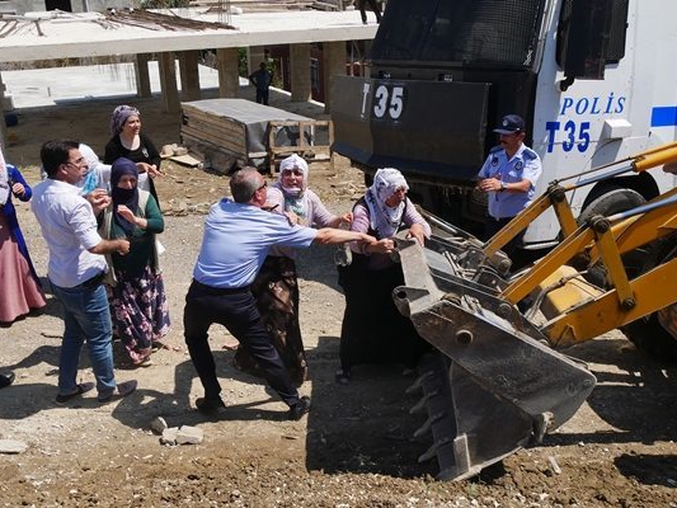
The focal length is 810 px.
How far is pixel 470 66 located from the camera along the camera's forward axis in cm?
607

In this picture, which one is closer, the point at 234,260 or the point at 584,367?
the point at 584,367

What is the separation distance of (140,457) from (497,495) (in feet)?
6.36

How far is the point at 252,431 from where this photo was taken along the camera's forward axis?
15.5 ft

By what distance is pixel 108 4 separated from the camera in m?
31.3

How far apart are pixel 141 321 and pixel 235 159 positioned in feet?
23.5

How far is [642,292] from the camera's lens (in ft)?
13.3

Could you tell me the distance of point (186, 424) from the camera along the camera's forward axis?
4.83 meters

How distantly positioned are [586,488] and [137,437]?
250cm

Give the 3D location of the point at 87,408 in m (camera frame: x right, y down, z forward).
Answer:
(-1.56, 0.96, 5.04)

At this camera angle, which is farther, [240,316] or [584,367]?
[240,316]

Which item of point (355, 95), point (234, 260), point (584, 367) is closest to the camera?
point (584, 367)

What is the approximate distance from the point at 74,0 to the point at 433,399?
101 ft

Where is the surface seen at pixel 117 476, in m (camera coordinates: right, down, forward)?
(-1.16, 1.17, 4.26)

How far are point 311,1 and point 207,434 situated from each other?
59.1ft

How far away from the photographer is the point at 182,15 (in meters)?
18.1

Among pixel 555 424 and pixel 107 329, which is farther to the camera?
pixel 107 329

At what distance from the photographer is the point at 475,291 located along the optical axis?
4.15m

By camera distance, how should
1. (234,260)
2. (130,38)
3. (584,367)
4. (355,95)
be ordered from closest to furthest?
(584,367) < (234,260) < (355,95) < (130,38)

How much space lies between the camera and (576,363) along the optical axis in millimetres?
3777

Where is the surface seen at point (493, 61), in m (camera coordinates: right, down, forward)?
(1.15, -1.43, 5.95)

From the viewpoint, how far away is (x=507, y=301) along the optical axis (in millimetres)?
4157

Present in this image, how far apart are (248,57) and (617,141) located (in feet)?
59.2
